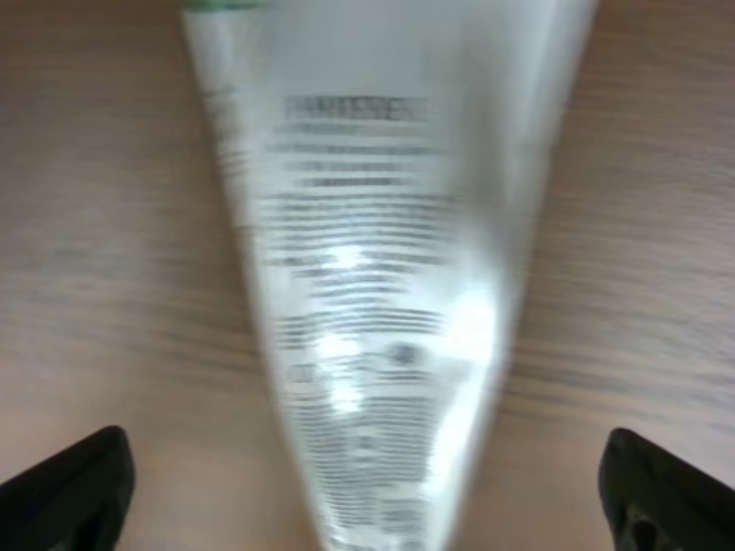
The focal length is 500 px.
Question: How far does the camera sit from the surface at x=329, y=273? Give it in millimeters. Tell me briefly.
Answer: The surface at x=329, y=273 sits 146 millimeters from the camera.

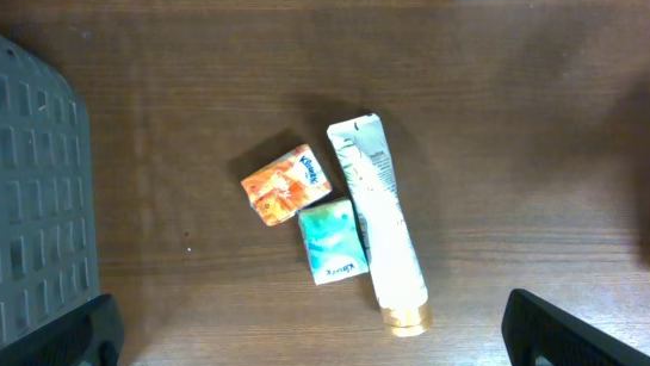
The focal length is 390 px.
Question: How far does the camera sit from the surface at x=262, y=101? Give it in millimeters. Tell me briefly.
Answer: The surface at x=262, y=101 sits 392 millimeters from the camera.

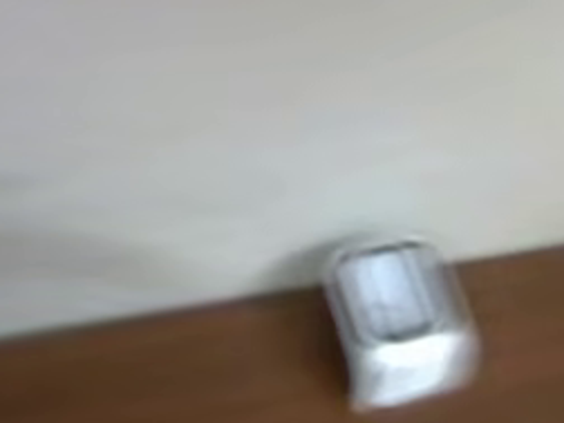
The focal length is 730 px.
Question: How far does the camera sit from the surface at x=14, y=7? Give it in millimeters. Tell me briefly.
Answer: The surface at x=14, y=7 sits 442 millimeters from the camera.

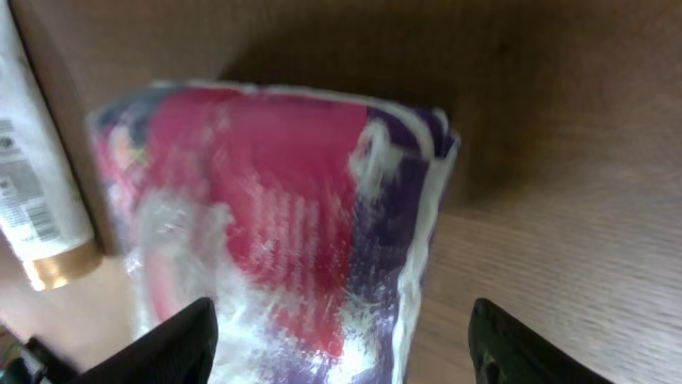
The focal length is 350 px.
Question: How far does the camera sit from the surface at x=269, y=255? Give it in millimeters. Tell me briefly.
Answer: The surface at x=269, y=255 sits 94 millimeters from the camera.

